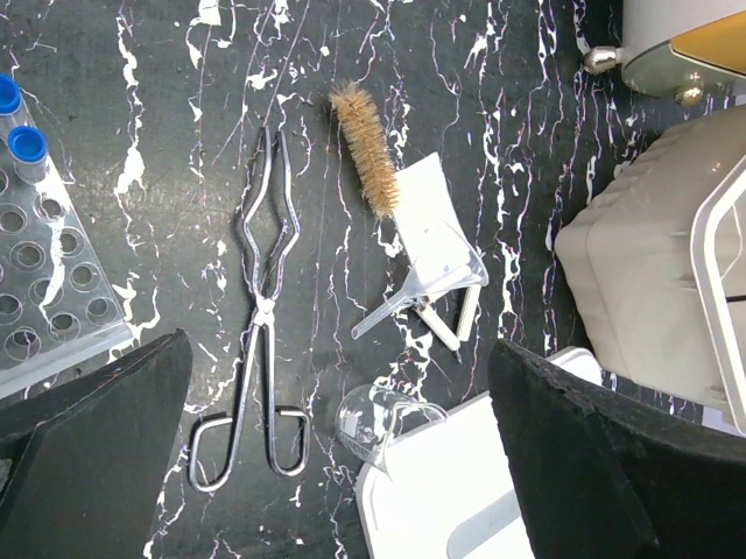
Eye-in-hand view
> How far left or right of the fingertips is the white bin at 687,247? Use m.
Right: 0.246 metres.
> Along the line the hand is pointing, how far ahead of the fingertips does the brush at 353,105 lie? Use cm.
About 22.4 centimetres.
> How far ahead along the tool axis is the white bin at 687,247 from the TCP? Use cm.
About 16.5 centimetres.
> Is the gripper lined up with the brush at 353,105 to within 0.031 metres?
No.
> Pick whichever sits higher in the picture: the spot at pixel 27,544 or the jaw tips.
The jaw tips.
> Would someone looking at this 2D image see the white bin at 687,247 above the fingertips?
Yes.
